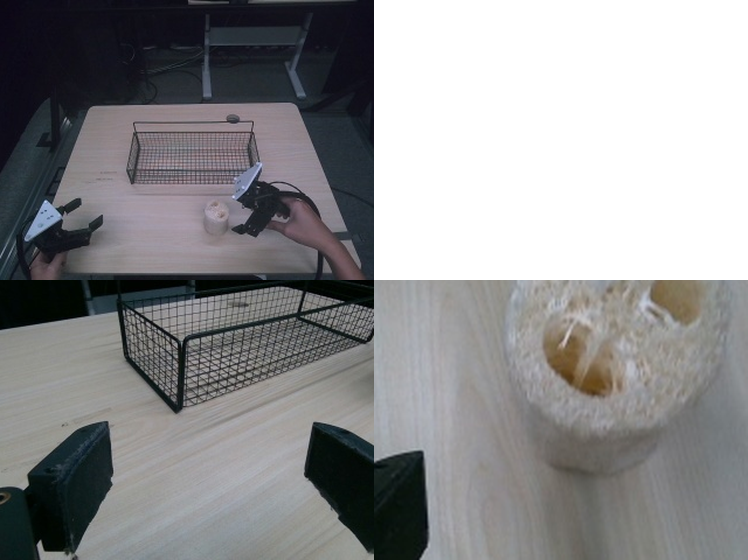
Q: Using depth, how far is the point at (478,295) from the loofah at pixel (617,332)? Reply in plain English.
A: The loofah at pixel (617,332) lies at a distance from the point at (478,295) of about 10.8 centimeters.
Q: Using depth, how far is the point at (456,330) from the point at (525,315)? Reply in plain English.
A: The point at (525,315) lies at a distance from the point at (456,330) of about 9.5 centimeters.
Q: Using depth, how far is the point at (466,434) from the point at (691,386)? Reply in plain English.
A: The point at (691,386) lies at a distance from the point at (466,434) of about 10.5 centimeters.
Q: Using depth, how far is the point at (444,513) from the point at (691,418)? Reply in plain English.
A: The point at (691,418) lies at a distance from the point at (444,513) of about 11.2 centimeters.
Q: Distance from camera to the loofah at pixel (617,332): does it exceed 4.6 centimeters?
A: yes
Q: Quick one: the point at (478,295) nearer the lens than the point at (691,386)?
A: no
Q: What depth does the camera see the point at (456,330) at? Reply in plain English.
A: In camera coordinates, the point at (456,330) has a depth of 19.7 centimeters.
